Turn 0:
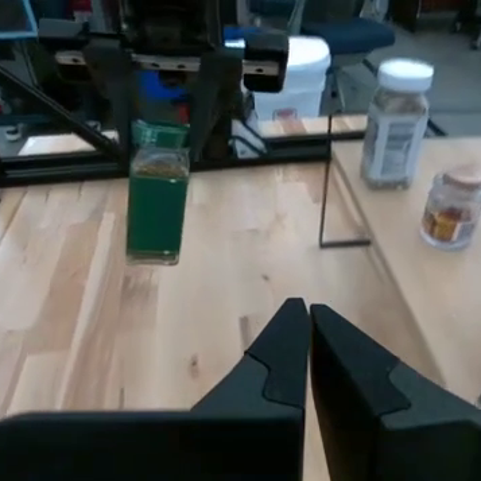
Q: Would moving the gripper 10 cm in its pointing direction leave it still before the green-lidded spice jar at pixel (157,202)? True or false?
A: True.
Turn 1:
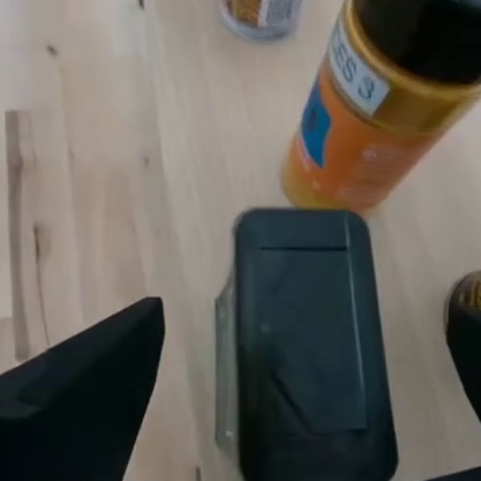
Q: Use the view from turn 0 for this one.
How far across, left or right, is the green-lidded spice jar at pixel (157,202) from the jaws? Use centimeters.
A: left 9.2
